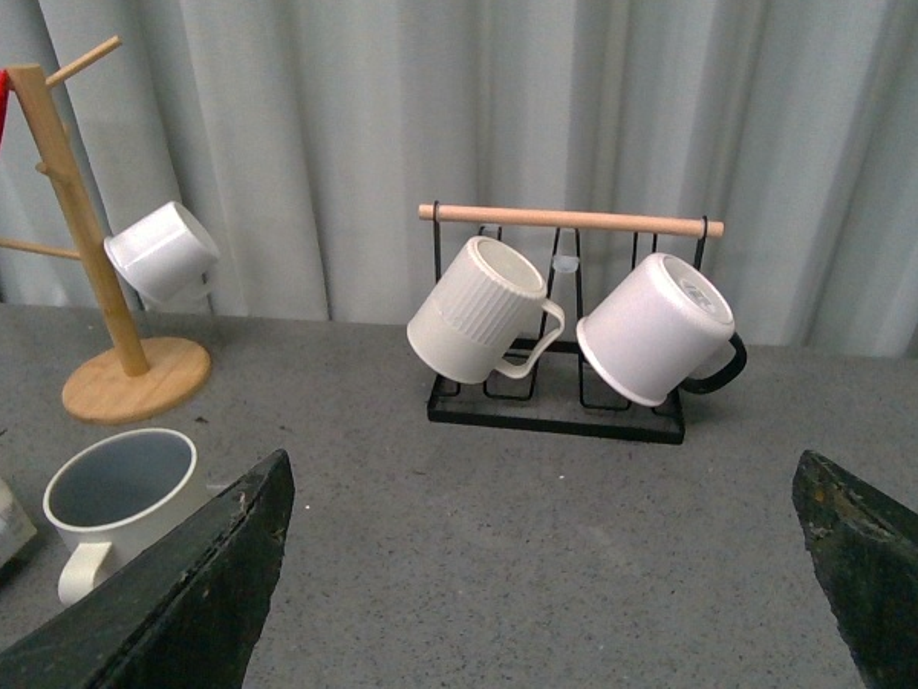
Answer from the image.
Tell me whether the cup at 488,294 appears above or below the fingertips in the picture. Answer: above
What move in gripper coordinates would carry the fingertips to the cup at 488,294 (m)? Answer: 0.004 to the left, 0.138 down and 0.334 forward
